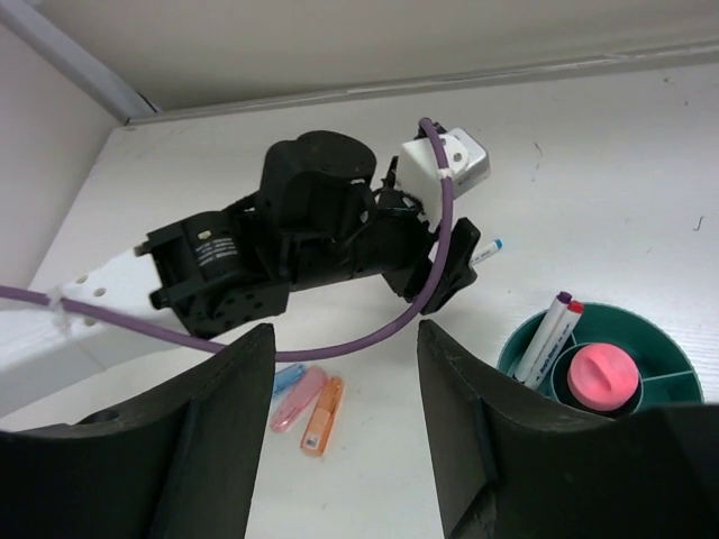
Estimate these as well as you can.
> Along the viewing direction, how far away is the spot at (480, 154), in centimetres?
33 centimetres
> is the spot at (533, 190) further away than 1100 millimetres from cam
no
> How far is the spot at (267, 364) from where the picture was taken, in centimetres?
14 centimetres
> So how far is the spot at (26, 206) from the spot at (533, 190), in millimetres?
853 millimetres
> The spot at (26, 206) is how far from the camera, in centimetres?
79 centimetres
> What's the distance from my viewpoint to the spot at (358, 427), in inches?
19 inches
